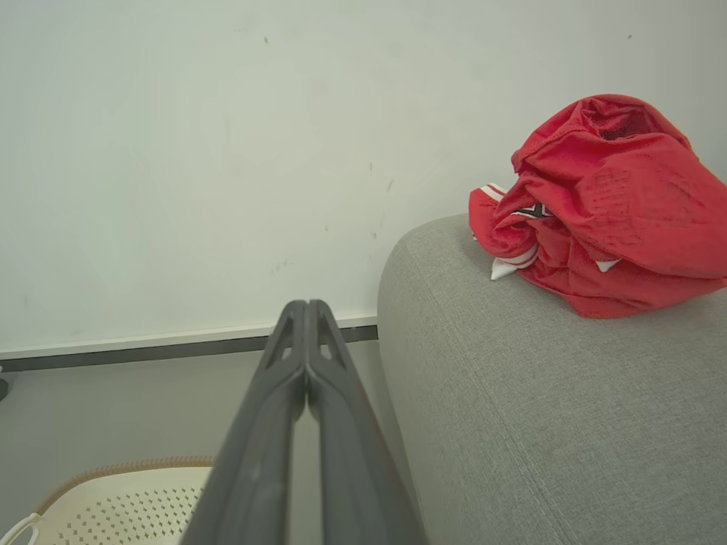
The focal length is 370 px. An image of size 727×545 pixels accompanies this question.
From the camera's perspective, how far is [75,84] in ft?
1.827

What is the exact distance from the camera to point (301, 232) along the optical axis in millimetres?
707

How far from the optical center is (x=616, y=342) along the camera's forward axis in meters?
0.292

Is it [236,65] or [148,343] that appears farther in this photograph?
[148,343]

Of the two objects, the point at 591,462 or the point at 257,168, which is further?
the point at 257,168

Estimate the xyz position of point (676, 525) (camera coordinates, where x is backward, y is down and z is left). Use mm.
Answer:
(-190, 131, -163)

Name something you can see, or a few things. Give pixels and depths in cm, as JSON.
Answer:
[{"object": "clothing", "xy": [615, 204], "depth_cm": 28.1}, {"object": "seat", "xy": [555, 409], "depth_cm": 26.0}, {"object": "wall", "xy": [138, 151], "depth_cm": 61.4}]

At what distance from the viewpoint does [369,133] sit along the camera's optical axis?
2.111ft

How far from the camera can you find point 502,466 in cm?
25.5

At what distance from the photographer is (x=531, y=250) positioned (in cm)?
36.5

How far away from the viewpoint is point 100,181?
0.626 metres

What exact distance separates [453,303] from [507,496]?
0.626 ft

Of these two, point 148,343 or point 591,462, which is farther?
point 148,343

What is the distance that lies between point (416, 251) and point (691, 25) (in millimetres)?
565

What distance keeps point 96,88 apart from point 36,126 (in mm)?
135

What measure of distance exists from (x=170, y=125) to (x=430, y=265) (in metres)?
0.491

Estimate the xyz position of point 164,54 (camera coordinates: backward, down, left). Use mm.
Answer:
(-558, -342, 309)

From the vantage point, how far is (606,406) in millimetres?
250
